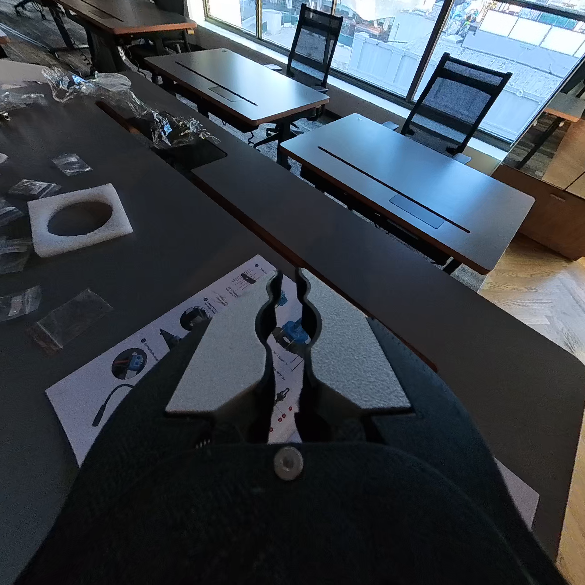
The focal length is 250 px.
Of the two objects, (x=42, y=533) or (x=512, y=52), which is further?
(x=512, y=52)

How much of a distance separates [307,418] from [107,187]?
47.0 cm

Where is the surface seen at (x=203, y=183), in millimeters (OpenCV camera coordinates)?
(-171, -209, 471)

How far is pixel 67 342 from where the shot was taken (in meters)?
0.277

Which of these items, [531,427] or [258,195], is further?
[258,195]

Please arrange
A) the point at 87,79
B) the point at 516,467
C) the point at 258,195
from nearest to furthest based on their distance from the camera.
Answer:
the point at 516,467, the point at 258,195, the point at 87,79

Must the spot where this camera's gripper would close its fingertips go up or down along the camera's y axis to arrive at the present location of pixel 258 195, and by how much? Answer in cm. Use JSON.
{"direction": "up", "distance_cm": 16.9}

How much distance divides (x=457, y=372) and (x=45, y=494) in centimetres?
43.1

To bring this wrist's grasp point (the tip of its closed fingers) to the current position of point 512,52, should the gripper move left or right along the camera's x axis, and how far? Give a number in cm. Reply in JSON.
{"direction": "right", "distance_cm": 187.0}

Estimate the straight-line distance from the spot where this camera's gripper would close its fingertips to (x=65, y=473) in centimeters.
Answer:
26.9

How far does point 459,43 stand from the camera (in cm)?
225.5

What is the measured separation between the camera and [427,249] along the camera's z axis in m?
1.152

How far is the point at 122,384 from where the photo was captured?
0.259 m

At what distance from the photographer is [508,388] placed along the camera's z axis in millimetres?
301

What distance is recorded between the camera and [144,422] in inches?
2.41

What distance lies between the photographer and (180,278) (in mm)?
341

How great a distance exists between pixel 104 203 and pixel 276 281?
439 mm

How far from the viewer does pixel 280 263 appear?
37.5 cm

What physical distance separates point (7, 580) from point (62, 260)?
317mm

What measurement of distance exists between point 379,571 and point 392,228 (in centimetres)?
134.3

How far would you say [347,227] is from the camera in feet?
1.442

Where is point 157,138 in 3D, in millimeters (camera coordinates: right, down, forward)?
(-284, -322, 515)

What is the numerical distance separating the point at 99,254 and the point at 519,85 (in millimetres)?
3407

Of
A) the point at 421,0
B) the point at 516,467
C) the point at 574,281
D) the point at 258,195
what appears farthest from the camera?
the point at 421,0

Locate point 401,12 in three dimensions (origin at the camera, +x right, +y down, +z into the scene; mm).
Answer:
(1066, -2751, 2408)

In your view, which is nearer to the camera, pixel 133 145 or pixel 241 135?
pixel 133 145

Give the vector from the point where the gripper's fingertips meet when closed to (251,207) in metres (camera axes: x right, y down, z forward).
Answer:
(-0.072, -0.138, 0.286)
